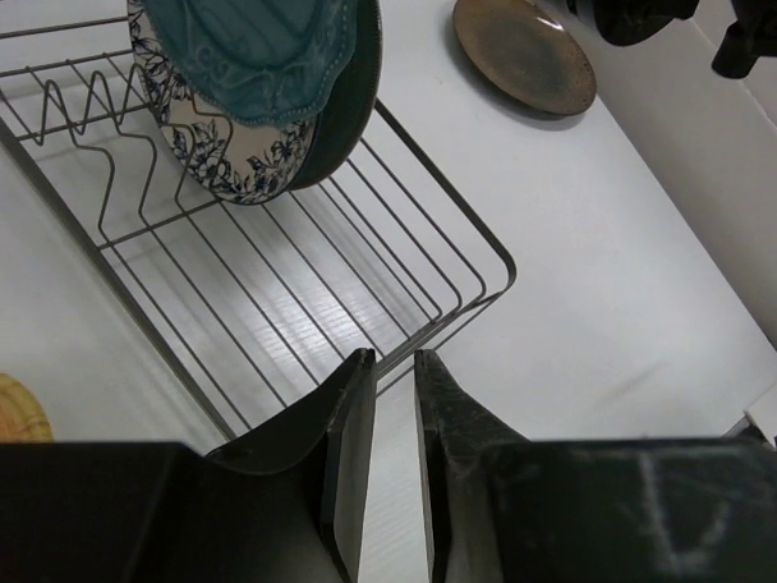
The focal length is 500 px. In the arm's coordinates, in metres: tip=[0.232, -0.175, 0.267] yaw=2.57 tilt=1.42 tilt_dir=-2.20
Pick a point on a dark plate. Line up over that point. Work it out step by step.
Dark plate: at (355, 104)
Going straight down, the gripper lands at: (266, 491)
Error right in the image ≈ 0.006 m
Error up in the image ≈ 0.230 m
Image right, in the arm's axes = (cos(yaw), sin(yaw)) = (cos(2.57), sin(2.57)) = (-0.841, 0.541)
Image up, in the arm's axes = (-sin(yaw), cos(yaw)) = (-0.541, -0.841)
Move = error right × image right + error up × image up = 0.006 × (-0.841, 0.541) + 0.230 × (-0.541, -0.841) = (-0.129, -0.190) m
Target = tip + move = (0.232, -0.175) + (-0.129, -0.190) = (0.103, -0.365) m
Length of the move = √((-0.129)² + (-0.190)²) = 0.230 m
Lined up before the move (within 0.02 m)? 0.230 ≥ 0.02, so no
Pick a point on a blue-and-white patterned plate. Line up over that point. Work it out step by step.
Blue-and-white patterned plate: at (220, 165)
Going straight down, the gripper lands at: (266, 491)
Error right in the image ≈ -0.078 m
Error up in the image ≈ 0.243 m
Image right, in the arm's axes = (cos(yaw), sin(yaw)) = (cos(2.57), sin(2.57)) = (-0.841, 0.541)
Image up, in the arm's axes = (-sin(yaw), cos(yaw)) = (-0.541, -0.841)
Move = error right × image right + error up × image up = -0.078 × (-0.841, 0.541) + 0.243 × (-0.541, -0.841) = (-0.066, -0.247) m
Target = tip + move = (0.232, -0.175) + (-0.066, -0.247) = (0.166, -0.422) m
Length of the move = √((-0.066)² + (-0.247)²) = 0.256 m
Lined up before the move (within 0.02 m)? 0.256 ≥ 0.02, so no
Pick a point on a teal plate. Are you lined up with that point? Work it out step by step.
Teal plate: at (249, 46)
Going straight down, the gripper lands at: (266, 491)
Error right in the image ≈ -0.068 m
Error up in the image ≈ 0.229 m
Image right, in the arm's axes = (cos(yaw), sin(yaw)) = (cos(2.57), sin(2.57)) = (-0.841, 0.541)
Image up, in the arm's axes = (-sin(yaw), cos(yaw)) = (-0.541, -0.841)
Move = error right × image right + error up × image up = -0.068 × (-0.841, 0.541) + 0.229 × (-0.541, -0.841) = (-0.067, -0.229) m
Target = tip + move = (0.232, -0.175) + (-0.067, -0.229) = (0.165, -0.404) m
Length of the move = √((-0.067)² + (-0.229)²) = 0.239 m
Lined up (within 0.02 m)? 0.239 ≥ 0.02, so no
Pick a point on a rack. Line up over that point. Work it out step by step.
Rack: at (321, 289)
Going straight down, the gripper lands at: (266, 491)
Error right in the image ≈ 0.024 m
Error up in the image ≈ 0.169 m
Image right, in the arm's axes = (cos(yaw), sin(yaw)) = (cos(2.57), sin(2.57)) = (-0.841, 0.541)
Image up, in the arm's axes = (-sin(yaw), cos(yaw)) = (-0.541, -0.841)
Move = error right × image right + error up × image up = 0.024 × (-0.841, 0.541) + 0.169 × (-0.541, -0.841) = (-0.112, -0.129) m
Target = tip + move = (0.232, -0.175) + (-0.112, -0.129) = (0.120, -0.304) m
Length of the move = √((-0.112)² + (-0.129)²) = 0.171 m
Lined up before the move (within 0.02 m)? 0.171 ≥ 0.02, so no
